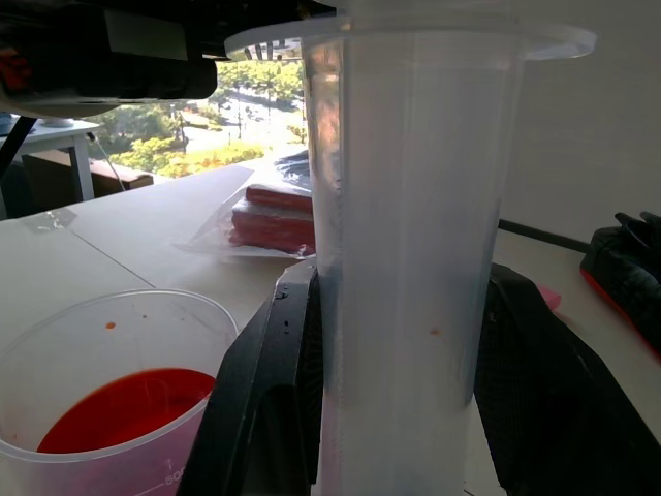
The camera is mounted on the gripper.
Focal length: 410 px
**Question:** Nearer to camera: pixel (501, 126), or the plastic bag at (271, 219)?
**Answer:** Pixel (501, 126).

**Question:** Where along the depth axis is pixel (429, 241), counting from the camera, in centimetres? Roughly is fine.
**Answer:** It's about 7 centimetres away.

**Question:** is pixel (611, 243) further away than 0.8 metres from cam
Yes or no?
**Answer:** no

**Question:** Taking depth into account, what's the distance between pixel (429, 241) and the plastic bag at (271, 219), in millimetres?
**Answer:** approx 394 millimetres

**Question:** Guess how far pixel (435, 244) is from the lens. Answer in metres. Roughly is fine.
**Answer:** Approximately 0.07 metres.

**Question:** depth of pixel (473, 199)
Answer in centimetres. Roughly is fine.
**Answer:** It's roughly 7 centimetres from the lens.

